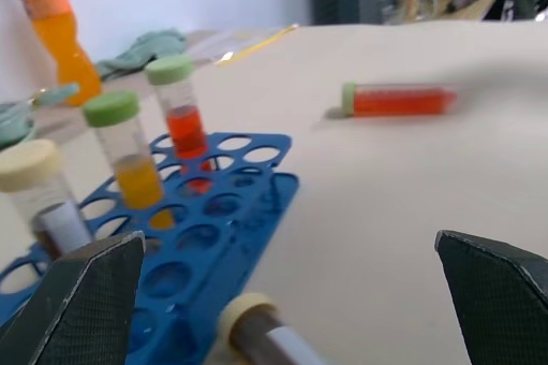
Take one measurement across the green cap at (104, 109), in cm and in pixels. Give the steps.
True span ~ 3.2 cm
Opposite edges: (84, 115), (138, 102)
Apparent span = sqrt((138 - 84)**2 + (115 - 102)**2) = 56 px
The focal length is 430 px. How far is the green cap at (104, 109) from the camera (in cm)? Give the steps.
Depth = focal length * true span / apparent span = 430 * 3.2 / 56 = 24.6 cm
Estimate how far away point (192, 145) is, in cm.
32.7
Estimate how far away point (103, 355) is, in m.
0.075
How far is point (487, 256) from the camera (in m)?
0.081
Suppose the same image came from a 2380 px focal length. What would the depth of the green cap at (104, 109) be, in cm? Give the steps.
Depth = focal length * true span / apparent span = 2380 * 3.2 / 56 = 136.0 cm
